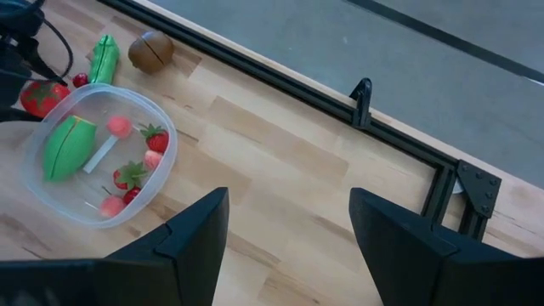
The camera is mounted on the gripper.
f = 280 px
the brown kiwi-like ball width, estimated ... 6.5 cm
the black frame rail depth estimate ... 36.8 cm
